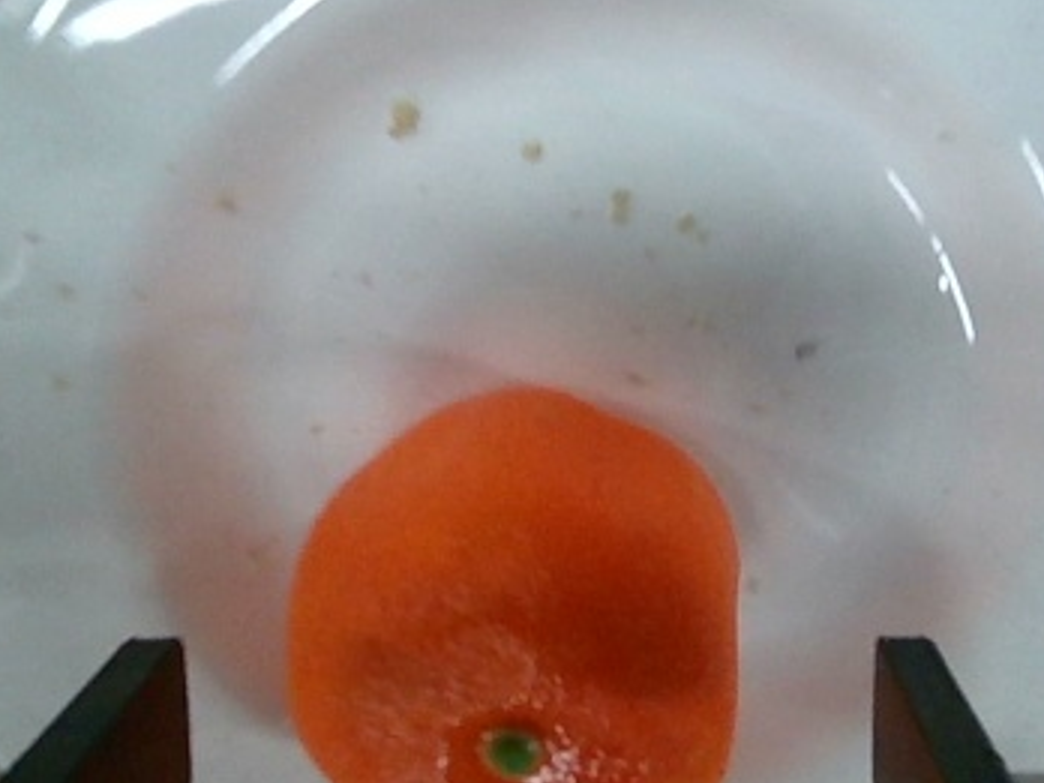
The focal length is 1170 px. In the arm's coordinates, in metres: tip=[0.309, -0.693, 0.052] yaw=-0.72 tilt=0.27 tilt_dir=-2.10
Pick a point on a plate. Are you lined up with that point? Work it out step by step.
Plate: pixel (598, 31)
Going straight down, the gripper lands at: (533, 661)
Error right in the picture ≈ 0.014 m
Error up in the picture ≈ 0.081 m
Picture right, in the arm's axes = (cos(yaw), sin(yaw)) = (cos(-0.72), sin(-0.72)) = (0.752, -0.659)
Picture up, in the arm's axes = (-sin(yaw), cos(yaw)) = (0.659, 0.752)
Move = error right * picture right + error up * picture up = 0.014 * (0.752, -0.659) + 0.081 * (0.659, 0.752) = (0.064, 0.052) m
Goal = tip + move = (0.309, -0.693) + (0.064, 0.052) = (0.373, -0.641) m
Distance to move = sqrt(0.064^2 + 0.052^2) = 0.082 m
Lined up (within 0.02 m)? 0.082 >= 0.02, so no
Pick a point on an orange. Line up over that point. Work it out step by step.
Orange: pixel (514, 625)
Going straight down, the gripper lands at: (533, 661)
Error right in the picture ≈ -0.002 m
Error up in the picture ≈ 0.011 m
Picture right, in the arm's axes = (cos(yaw), sin(yaw)) = (cos(-0.72), sin(-0.72)) = (0.752, -0.659)
Picture up, in the arm's axes = (-sin(yaw), cos(yaw)) = (0.659, 0.752)
Move = error right * picture right + error up * picture up = -0.002 * (0.752, -0.659) + 0.011 * (0.659, 0.752) = (0.006, 0.010) m
Goal = tip + move = (0.309, -0.693) + (0.006, 0.010) = (0.315, -0.683) m
Distance to move = sqrt(0.006^2 + 0.010^2) = 0.012 m
Lined up already (within 0.02 m)? 0.012 < 0.02, so yes
